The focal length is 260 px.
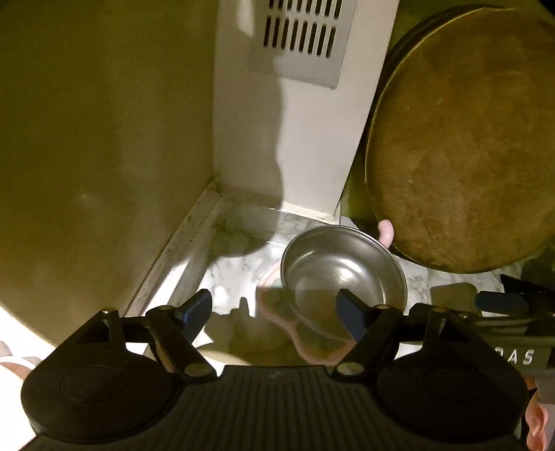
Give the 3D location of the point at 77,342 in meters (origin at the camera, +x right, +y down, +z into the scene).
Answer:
(-0.066, 0.037, 0.062)

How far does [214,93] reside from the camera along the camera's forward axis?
0.746ft

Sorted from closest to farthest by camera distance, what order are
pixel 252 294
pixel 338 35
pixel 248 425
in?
pixel 248 425 → pixel 338 35 → pixel 252 294

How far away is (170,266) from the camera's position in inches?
8.84

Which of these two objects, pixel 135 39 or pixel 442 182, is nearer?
pixel 135 39

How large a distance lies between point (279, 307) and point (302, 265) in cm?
5.5

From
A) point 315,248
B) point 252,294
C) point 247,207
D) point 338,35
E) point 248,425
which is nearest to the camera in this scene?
point 248,425

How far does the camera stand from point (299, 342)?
186 millimetres

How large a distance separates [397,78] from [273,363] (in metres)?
0.287

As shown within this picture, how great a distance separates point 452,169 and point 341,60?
0.158 m

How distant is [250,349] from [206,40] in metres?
0.290

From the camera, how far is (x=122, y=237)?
0.504 ft

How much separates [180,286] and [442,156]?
0.948ft

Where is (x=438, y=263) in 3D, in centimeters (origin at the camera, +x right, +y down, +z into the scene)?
(24.6, 4.9, 33.2)

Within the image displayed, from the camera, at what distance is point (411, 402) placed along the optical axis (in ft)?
0.141

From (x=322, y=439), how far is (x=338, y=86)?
0.240 metres

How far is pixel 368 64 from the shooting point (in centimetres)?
17.8

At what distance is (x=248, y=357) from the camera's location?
0.770 ft

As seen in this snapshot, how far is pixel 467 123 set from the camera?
0.586 feet

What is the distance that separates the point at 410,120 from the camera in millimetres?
197

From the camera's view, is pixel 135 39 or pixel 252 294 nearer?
pixel 135 39

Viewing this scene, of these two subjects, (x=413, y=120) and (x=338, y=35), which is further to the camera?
(x=413, y=120)

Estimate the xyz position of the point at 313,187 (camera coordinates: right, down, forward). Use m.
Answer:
(0.044, -0.049, 0.289)
